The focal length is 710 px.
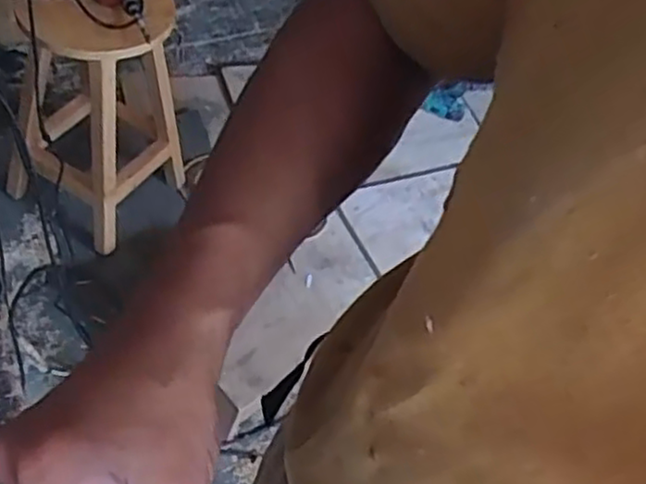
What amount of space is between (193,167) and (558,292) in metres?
1.652

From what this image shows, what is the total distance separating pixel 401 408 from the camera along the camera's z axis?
268 mm

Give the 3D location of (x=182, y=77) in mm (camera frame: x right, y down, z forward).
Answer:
(-419, -485, 2061)

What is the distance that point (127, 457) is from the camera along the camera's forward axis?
227mm

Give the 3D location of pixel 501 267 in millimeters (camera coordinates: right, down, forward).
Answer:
(49, 8, 220)

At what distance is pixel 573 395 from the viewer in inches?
8.27

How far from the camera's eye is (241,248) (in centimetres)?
29.0

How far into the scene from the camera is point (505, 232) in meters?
0.218

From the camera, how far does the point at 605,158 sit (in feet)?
0.637

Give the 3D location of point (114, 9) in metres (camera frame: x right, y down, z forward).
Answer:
(-0.382, -0.423, 1.255)

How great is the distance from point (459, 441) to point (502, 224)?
0.078m

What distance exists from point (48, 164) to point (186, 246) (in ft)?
4.598

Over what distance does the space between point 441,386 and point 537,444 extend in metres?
0.037

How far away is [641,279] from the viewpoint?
0.191 m

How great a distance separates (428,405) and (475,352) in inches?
1.34

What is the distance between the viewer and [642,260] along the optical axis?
190 mm

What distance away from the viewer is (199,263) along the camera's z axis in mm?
280
